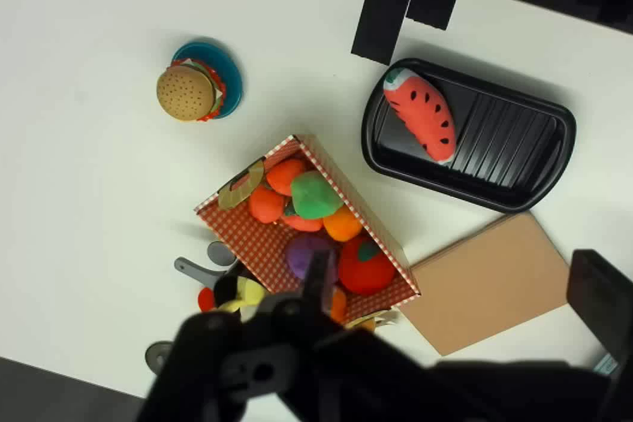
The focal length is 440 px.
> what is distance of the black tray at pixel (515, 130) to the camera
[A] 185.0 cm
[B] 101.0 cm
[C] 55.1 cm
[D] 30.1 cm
C
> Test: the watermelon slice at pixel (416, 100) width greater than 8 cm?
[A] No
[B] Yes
A
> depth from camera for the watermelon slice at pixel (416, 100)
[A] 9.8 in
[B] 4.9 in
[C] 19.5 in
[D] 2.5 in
C
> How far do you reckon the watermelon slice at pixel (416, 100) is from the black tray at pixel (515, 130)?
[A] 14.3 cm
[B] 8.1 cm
A
